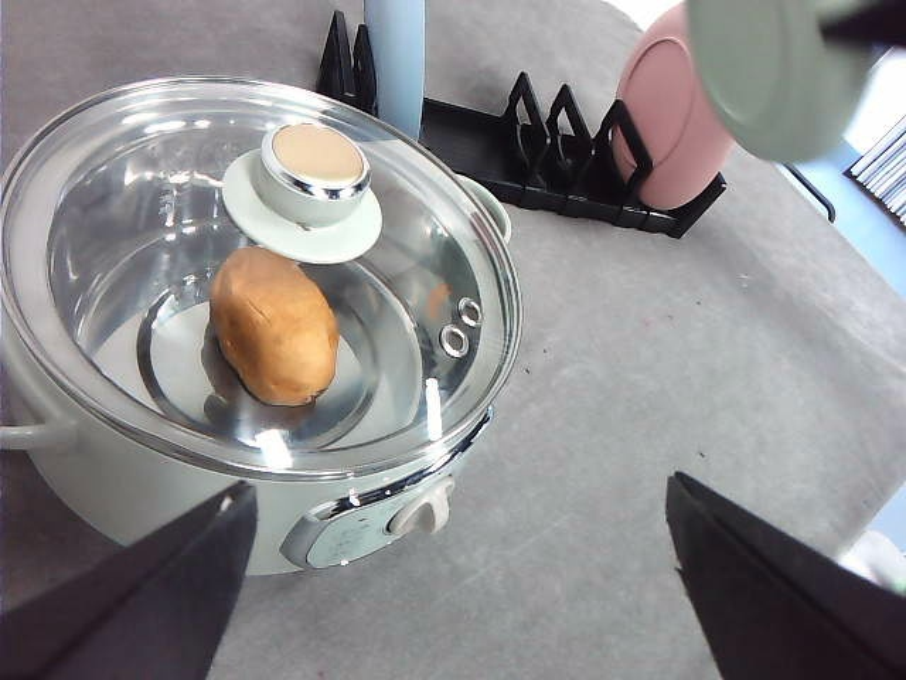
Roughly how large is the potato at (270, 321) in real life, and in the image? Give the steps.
Real size ≈ 8.6 cm
Edges: (227, 260), (321, 391)
Size in pixels = √((321 - 227)² + (391 - 260)²) = 161 px
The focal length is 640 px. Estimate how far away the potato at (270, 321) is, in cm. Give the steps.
Depth = focal length · real size / size in pixels = 640 · 8.6 / 161 = 34.2 cm
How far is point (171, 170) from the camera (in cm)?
35.4
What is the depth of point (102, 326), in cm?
34.1
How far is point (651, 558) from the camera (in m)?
0.46
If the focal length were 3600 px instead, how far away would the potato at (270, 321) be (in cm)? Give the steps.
Depth = focal length · real size / size in pixels = 3600 · 8.6 / 161 = 192.3 cm
